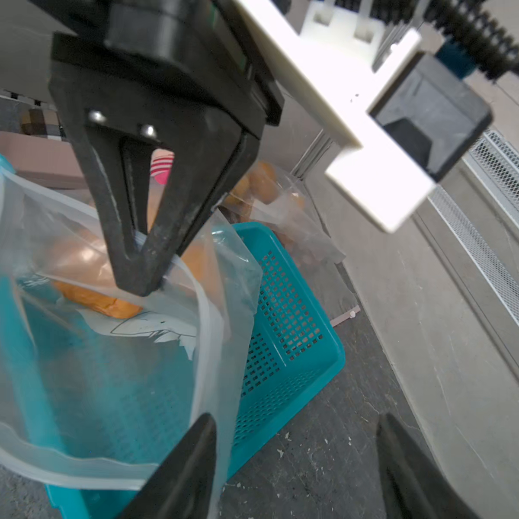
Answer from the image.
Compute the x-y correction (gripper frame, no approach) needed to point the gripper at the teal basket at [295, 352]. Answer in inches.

0.6 in to the left and 10.1 in down

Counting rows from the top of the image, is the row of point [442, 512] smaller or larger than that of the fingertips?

larger

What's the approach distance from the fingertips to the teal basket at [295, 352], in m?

0.306 m

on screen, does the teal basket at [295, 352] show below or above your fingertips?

above

